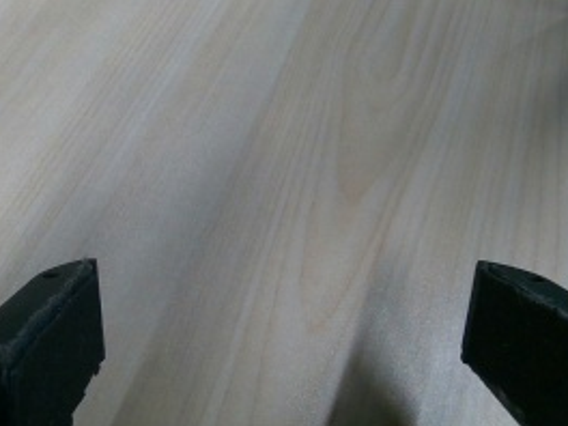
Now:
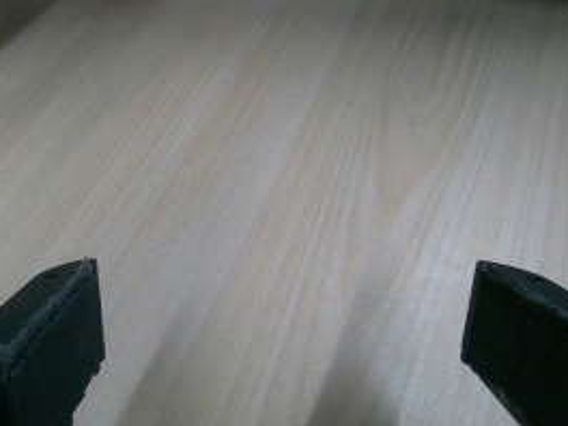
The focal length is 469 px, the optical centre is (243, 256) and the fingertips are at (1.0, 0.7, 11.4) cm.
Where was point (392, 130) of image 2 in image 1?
[353, 118]
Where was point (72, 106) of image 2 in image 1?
[15, 111]
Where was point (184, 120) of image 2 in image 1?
[132, 120]
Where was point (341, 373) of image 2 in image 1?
[308, 379]
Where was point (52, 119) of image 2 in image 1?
out of view
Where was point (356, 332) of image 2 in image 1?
[314, 336]
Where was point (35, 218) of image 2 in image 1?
out of view
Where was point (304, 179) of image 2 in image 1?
[260, 176]
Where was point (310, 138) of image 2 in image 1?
[266, 132]
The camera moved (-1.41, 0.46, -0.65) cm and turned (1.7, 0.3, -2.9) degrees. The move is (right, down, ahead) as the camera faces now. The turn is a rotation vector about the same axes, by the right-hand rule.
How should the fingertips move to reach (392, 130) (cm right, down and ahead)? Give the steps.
Same point in image 1: (353, 118)
Lens distortion: small
Corrected for the turn = (353, 118) rotated by (-1.7, -0.3, 2.9) degrees = (356, 139)
Parallax in x = 356 - 392 = -36 px
Pixels from centre = 356 - 243 = 113 px
Depth = (focal length · move right - pixels from centre · move ahead) / parallax = (469 · (-1.41) - 113 · (-0.65)) / (-36) = (-661.29 - (-73.45)) / (-36) = -587.84 / (-36) = 16.3 cm
Right of the camera = (x - centre x) · depth / focal length = (392 - 243) · 16.3 / 469 = 5.2 cm
Down from the camera = (y - centre y) · depth / focal length = (130 - 256) · 16.3 / 469 = -4.4 cm
Offset = (right, down, depth) - fingertips = (5.2, -4.4, 16.3) - (1.0, 0.7, 11.4) = (4.2, -5.1, 4.9) cm
Is that point where the fingertips would close? no
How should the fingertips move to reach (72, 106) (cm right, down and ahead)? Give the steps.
Same point in image 1: (15, 111)
Lens distortion: small
Corrected for the turn = (15, 111) rotated by (-1.7, -0.3, 2.9) degrees = (21, 114)
Parallax in x = 21 - 72 = -51 px
Pixels from centre = 21 - 243 = -222 px
Depth = (focal length · move right - pixels from centre · move ahead) / parallax = (469 · (-1.41) - (-222) · (-0.65)) / (-51) = (-661.29 - 144.3) / (-51) = -805.59 / (-51) = 15.8 cm
Right of the camera = (x - centre x) · depth / focal length = (72 - 243) · 15.8 / 469 = -5.8 cm
Down from the camera = (y - centre y) · depth / focal length = (106 - 256) · 15.8 / 469 = -5.1 cm
Offset = (right, down, depth) - fingertips = (-5.8, -5.1, 15.8) - (1.0, 0.7, 11.4) = (-6.8, -5.8, 4.4) cm
Is that point where the fingertips would close? no
